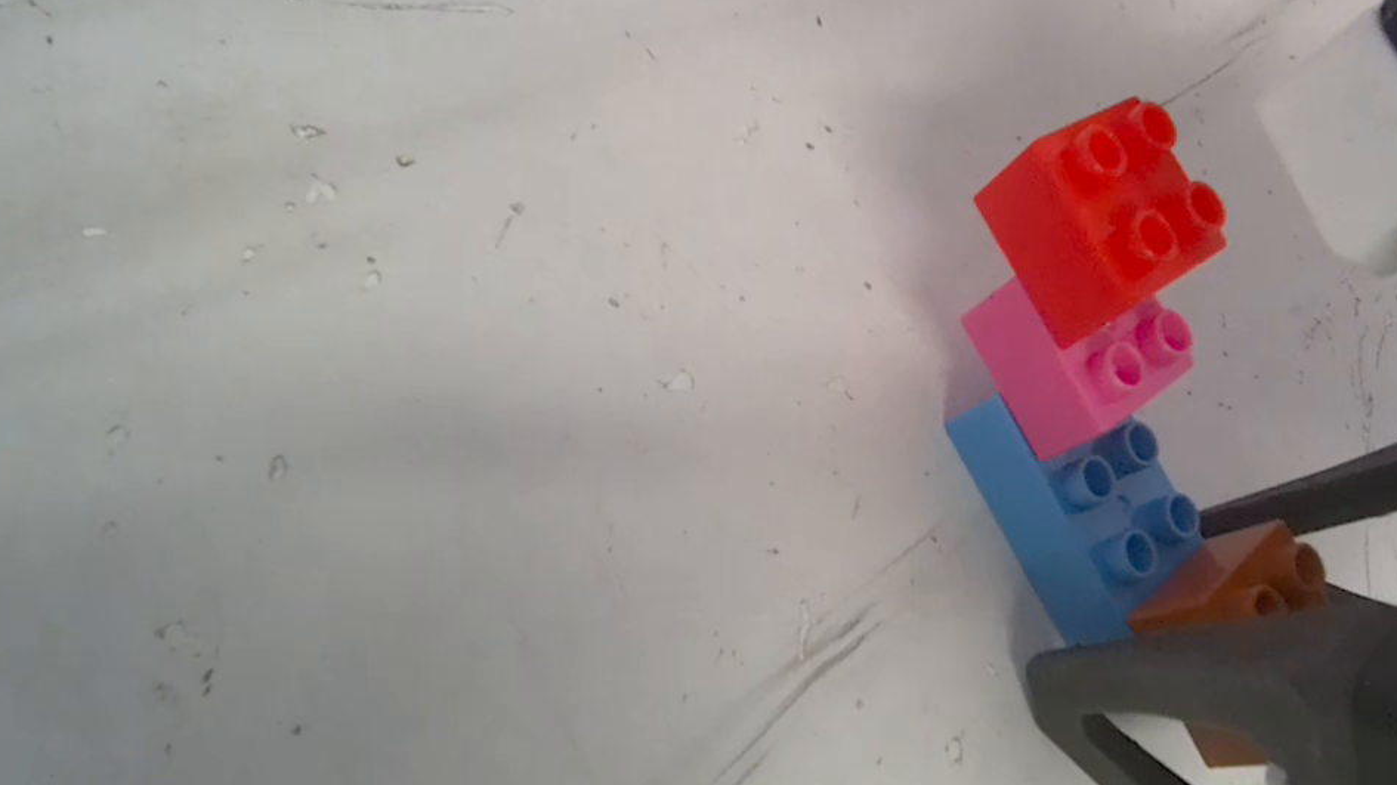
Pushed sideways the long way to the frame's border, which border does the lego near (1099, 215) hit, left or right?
Left
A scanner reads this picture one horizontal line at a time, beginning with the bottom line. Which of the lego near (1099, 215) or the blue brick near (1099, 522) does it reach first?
The blue brick
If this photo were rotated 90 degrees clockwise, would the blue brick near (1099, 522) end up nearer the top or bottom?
Bottom
